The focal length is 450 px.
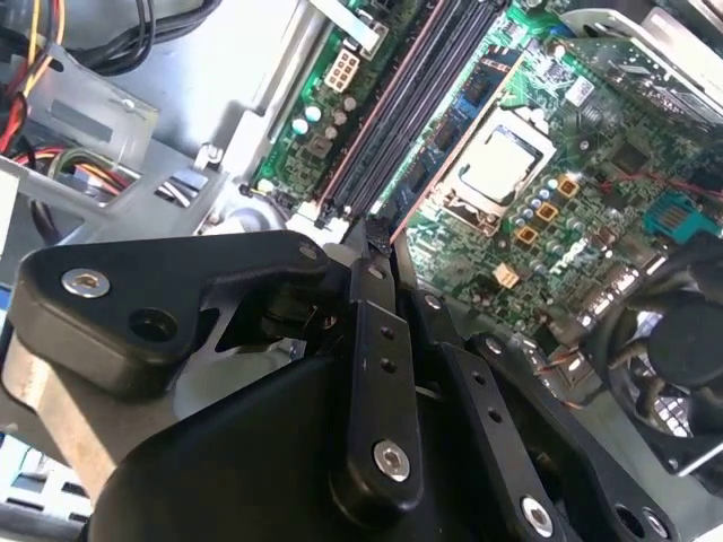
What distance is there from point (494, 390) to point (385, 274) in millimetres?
49

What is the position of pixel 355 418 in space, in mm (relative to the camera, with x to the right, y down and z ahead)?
(-1, 22, 67)

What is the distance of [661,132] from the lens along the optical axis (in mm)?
261

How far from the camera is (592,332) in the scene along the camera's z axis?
26.7 cm

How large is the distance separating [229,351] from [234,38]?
0.678ft

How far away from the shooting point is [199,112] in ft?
0.85

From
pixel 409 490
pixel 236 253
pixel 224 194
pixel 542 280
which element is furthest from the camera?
pixel 542 280

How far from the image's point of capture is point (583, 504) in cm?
8.0

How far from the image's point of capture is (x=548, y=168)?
0.27m

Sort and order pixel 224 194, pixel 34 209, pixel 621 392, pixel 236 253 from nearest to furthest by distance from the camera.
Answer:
pixel 236 253 → pixel 34 209 → pixel 621 392 → pixel 224 194

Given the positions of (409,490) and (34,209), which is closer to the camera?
(409,490)

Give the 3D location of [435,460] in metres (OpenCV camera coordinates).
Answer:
(0.013, 0.033, 0.076)

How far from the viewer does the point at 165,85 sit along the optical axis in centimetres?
25.1

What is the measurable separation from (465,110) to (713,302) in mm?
170

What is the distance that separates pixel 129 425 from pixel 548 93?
258mm

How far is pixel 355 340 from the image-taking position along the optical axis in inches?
3.42

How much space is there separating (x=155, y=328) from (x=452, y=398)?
0.183 ft

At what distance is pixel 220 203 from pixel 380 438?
231 mm

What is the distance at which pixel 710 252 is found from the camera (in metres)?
0.23

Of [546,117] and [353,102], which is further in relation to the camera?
[546,117]

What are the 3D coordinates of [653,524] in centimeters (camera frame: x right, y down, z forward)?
(5.1, 4.5, 7.7)

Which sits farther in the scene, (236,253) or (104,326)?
(236,253)

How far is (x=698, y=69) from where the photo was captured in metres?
0.18
